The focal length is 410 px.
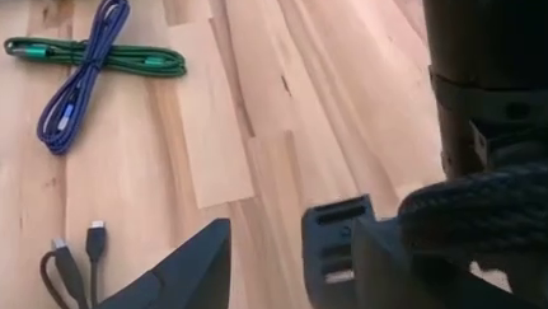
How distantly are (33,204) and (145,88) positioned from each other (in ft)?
0.43

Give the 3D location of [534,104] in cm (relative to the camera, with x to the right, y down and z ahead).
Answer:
(7.1, -1.4, 11.6)

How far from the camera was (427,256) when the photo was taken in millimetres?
81

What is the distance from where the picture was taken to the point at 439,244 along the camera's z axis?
79mm

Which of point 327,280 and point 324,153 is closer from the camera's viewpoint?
point 327,280

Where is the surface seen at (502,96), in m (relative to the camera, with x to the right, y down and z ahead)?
(0.064, -0.016, 0.118)

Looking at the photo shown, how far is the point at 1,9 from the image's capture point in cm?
42.5

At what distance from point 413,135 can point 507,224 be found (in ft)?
0.85

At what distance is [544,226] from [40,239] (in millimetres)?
293

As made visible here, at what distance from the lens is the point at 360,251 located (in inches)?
3.92

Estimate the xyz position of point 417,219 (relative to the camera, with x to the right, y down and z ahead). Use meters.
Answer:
(0.028, 0.013, 0.081)

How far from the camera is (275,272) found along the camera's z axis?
260 mm

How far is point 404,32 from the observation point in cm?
39.3

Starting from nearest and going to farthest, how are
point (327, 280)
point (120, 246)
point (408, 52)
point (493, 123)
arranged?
point (493, 123), point (327, 280), point (120, 246), point (408, 52)

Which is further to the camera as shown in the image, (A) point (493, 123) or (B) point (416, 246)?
(A) point (493, 123)

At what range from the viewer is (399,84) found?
1.160ft

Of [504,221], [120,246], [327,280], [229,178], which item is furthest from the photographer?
[229,178]

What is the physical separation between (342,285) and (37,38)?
359mm

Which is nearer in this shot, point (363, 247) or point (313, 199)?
point (363, 247)

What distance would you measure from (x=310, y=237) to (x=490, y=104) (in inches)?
3.44

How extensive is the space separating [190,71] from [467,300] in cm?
33.2

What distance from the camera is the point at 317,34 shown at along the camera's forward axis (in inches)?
15.44

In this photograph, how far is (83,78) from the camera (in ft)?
1.10
